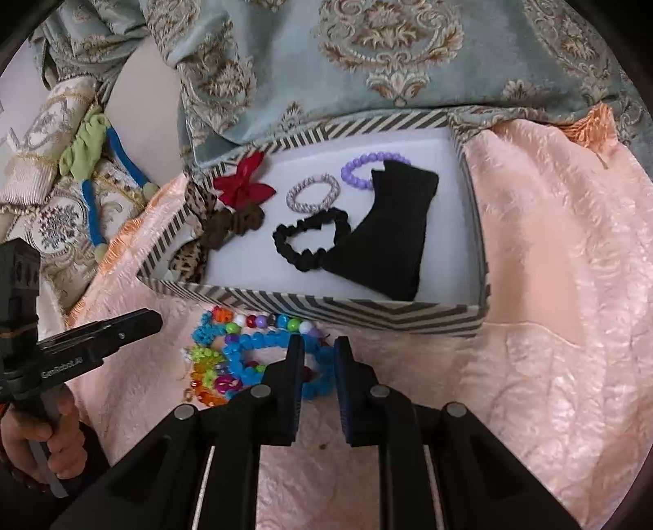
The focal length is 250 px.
Q1. Point to a red bow. Format: JSON
A1. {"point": [245, 186]}

Q2. Any black cloth in view? Format: JSON
A2. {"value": true}

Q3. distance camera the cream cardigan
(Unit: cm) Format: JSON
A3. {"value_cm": null}

Q4. Work out how far the black scrunchie is from the camera's viewpoint. (Unit: cm) Format: JSON
A4. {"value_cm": 20.3}

Q5. The striped box at x=367, y=314 — depth in cm? Format: JSON
A5. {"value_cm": 11.9}

